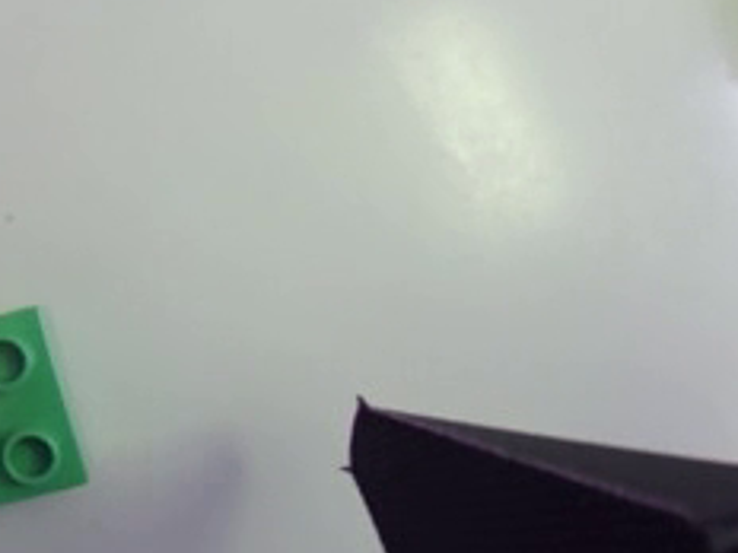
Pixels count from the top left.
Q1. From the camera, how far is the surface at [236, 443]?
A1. 13.7 cm

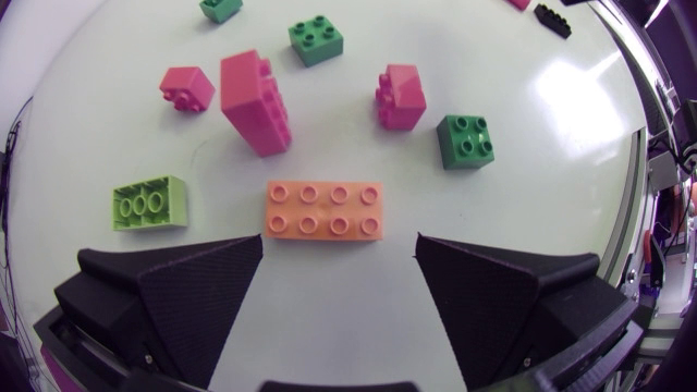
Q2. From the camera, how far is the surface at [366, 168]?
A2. 15.4 cm

